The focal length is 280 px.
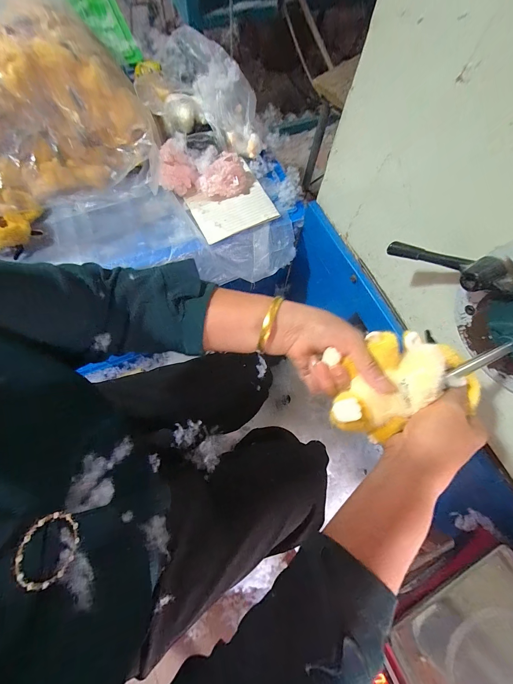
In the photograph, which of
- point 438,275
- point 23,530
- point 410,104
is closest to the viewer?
point 23,530

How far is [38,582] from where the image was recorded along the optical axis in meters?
0.158

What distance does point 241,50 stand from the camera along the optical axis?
1215 mm

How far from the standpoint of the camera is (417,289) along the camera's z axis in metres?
0.461

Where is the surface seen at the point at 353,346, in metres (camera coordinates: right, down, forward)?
(0.094, 0.004, 0.273)

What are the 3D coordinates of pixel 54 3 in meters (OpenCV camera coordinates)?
(-0.361, -0.603, 0.508)

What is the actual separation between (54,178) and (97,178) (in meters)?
0.081

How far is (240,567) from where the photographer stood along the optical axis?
1.290 ft

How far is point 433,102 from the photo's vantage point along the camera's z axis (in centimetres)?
33.3

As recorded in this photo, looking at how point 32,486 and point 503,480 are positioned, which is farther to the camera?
point 503,480

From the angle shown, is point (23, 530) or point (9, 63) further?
point (9, 63)

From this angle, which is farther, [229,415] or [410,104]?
[229,415]

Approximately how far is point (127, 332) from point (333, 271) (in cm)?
48.0

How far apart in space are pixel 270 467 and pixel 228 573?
145 mm

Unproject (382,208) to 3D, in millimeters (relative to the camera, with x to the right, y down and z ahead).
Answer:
(207, -220, 469)

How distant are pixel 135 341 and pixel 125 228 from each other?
42.3 centimetres

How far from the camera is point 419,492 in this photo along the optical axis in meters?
0.223

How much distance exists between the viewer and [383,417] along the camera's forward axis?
0.873ft

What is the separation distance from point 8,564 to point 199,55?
0.923 m

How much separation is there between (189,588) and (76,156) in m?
0.784

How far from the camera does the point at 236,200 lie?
640 millimetres

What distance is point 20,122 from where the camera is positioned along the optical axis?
0.503 metres

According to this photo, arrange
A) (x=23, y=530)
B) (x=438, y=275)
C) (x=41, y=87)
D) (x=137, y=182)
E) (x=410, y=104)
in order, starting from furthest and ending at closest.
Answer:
(x=137, y=182) → (x=41, y=87) → (x=438, y=275) → (x=410, y=104) → (x=23, y=530)
